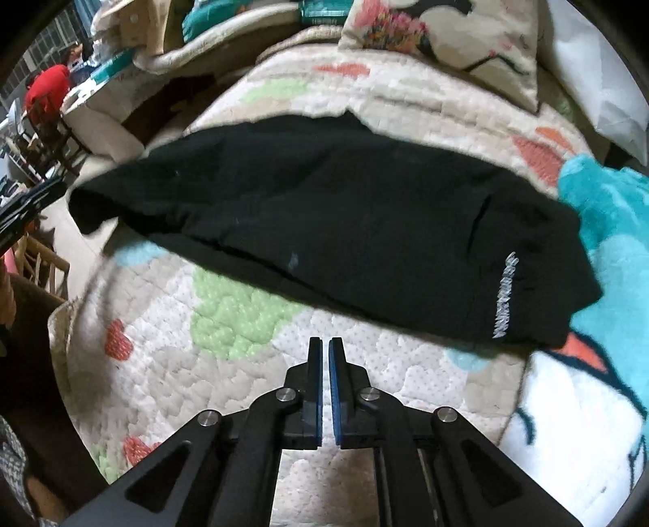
Q: Could you estimate how far the small white printed logo at (503, 298) is from the camera? Use inches. Digits only.
A: 5.3
Q: Which is closer to the camera if you compare the surface at (414, 329) and the surface at (191, 287)?
A: surface at (414, 329)
Q: need distance the small white printed logo at (503, 298) to the surface at (361, 165)
Use inches. Digits only.
A: 5.3
Q: Which is farther away in this picture, the surface at (523, 204) or the surface at (459, 89)?
A: surface at (459, 89)
Q: The surface at (419, 437) and the surface at (361, 165): which is further from the camera?
A: surface at (361, 165)
Q: How far away from the viewer does the surface at (213, 96) sit? Use inches. Digits only.
A: 37.8
Q: What's the length of the vector from the surface at (191, 287) to the surface at (213, 96)? Use inches. Digits only.
A: 52.4
